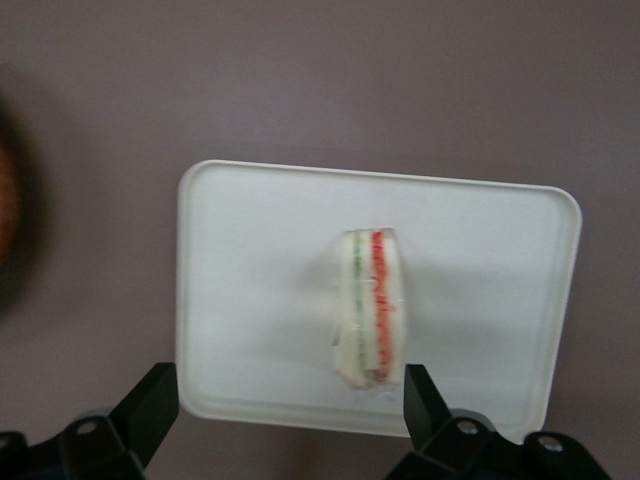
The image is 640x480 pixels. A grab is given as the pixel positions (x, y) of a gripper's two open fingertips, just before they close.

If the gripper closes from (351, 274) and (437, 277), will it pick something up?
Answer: No

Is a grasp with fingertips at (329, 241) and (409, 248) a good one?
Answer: No

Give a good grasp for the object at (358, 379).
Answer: [[323, 331], [415, 336]]

